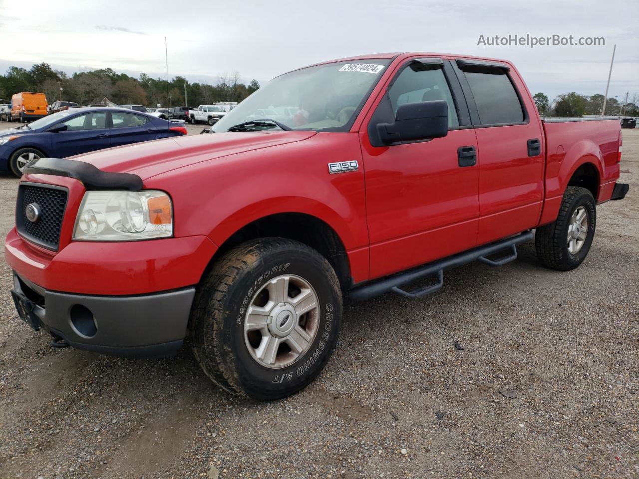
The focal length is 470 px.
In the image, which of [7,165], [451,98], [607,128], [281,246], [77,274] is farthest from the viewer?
[7,165]

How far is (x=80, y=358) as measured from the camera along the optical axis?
2889mm

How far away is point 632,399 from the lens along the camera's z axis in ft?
8.21

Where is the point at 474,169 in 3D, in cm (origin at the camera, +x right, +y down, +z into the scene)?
(107, -48, 326)

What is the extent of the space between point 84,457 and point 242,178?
1.44 m

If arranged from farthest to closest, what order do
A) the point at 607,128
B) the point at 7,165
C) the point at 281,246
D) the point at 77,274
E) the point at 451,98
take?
the point at 7,165, the point at 607,128, the point at 451,98, the point at 281,246, the point at 77,274

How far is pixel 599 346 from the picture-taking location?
10.2 ft

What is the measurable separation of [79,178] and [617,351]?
3290 millimetres

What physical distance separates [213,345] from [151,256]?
1.70 ft

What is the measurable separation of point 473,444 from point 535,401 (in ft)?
1.78

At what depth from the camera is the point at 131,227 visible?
201 cm

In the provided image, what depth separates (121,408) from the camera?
96.0 inches

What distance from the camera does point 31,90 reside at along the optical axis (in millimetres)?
73875

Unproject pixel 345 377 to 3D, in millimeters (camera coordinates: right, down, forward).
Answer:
(152, 803, 2721)

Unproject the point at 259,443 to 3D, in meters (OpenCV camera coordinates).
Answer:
(-0.28, 0.95, 2.18)

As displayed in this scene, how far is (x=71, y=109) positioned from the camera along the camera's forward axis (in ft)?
33.2

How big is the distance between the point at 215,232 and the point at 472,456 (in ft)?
5.03

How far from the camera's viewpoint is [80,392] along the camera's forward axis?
101 inches

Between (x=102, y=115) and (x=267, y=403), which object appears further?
(x=102, y=115)

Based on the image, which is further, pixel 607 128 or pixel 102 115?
pixel 102 115

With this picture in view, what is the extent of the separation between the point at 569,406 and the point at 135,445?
2174 mm

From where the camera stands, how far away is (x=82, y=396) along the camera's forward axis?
8.28ft

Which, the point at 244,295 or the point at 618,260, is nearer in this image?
the point at 244,295
